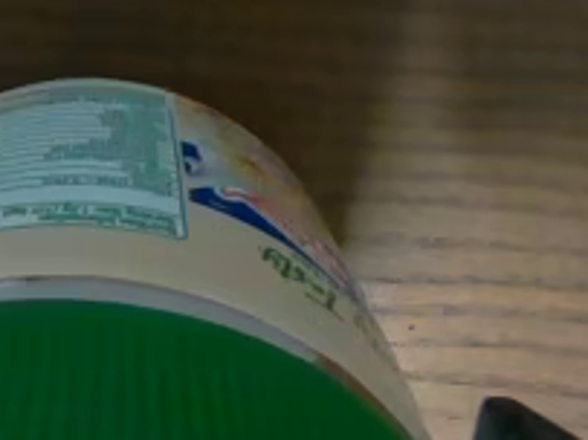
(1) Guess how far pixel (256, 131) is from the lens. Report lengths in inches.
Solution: Maybe 5.0 in.
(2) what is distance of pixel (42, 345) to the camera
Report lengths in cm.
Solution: Depth: 6.1 cm.
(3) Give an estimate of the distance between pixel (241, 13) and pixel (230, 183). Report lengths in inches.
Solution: Roughly 1.4 in.
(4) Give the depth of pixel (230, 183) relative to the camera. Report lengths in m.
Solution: Roughly 0.094 m.
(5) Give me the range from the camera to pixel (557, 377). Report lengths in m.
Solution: Looks like 0.150 m.
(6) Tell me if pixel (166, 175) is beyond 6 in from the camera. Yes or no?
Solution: No
